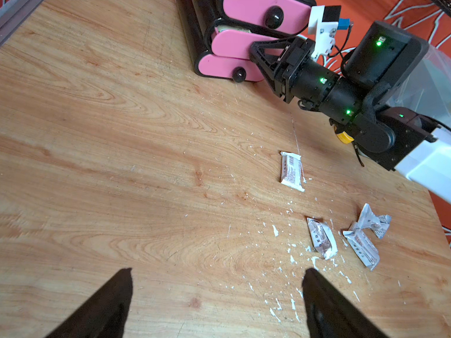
Relative to the jaws, the side-to-side position of the white packet at x=291, y=173 is 15.5 centimetres to the right.
Relative to the jaws, the side-to-side position of the black knob at x=275, y=14 is 10.2 centimetres to the right.
Moving straight along its axis, the tool tip reaches the level of the white packet at x=291, y=173 after 28.6 centimetres.
The forward distance from the fingertips along the tool axis to the black knob at x=275, y=14 is 33.9 centimetres.
